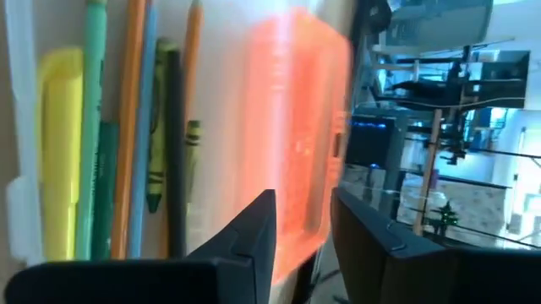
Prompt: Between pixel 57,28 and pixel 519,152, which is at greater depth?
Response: Pixel 519,152 is farther.

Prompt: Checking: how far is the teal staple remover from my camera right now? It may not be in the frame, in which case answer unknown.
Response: unknown

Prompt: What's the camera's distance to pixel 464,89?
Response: About 2.61 metres.

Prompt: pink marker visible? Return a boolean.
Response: false

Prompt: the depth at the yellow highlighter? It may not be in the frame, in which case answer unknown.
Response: 0.11 metres or so.

